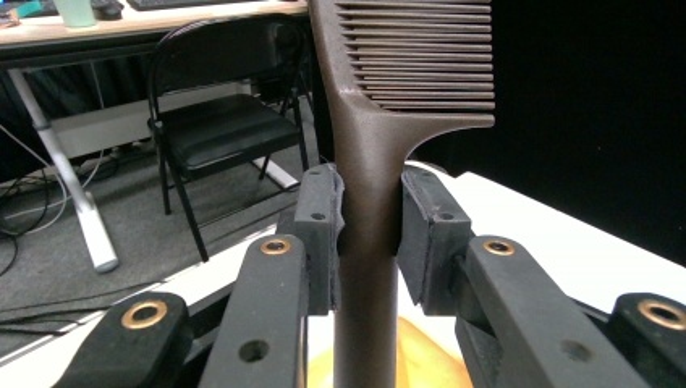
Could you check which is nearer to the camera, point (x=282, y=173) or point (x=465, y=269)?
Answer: point (x=465, y=269)
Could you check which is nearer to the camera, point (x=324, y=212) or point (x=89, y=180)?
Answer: point (x=324, y=212)
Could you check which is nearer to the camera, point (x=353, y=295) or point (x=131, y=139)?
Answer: point (x=353, y=295)
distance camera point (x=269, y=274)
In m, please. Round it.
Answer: 0.07 m
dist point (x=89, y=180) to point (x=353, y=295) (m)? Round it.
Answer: 1.93 m
